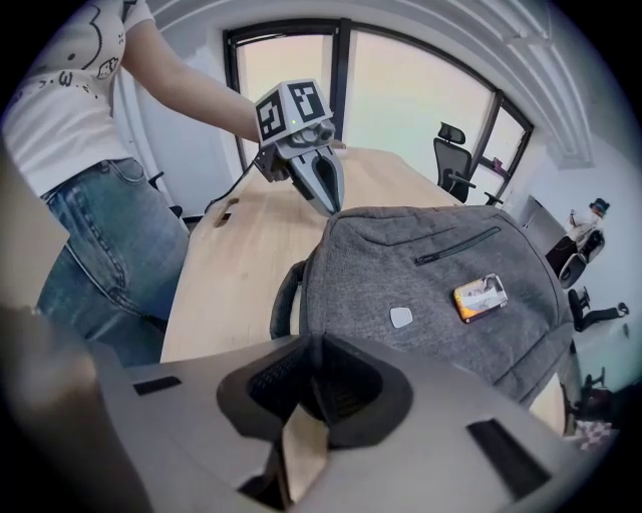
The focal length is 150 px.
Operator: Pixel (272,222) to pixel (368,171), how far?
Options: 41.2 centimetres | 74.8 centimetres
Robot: 41.2 centimetres
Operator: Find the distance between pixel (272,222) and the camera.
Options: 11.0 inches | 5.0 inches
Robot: 11.0 inches
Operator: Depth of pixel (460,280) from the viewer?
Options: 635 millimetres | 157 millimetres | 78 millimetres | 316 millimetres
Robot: 157 millimetres
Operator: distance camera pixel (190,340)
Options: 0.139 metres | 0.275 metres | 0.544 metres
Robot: 0.139 metres
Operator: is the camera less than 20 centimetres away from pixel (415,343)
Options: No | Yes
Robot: Yes
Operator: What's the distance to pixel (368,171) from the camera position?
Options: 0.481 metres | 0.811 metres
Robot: 0.481 metres
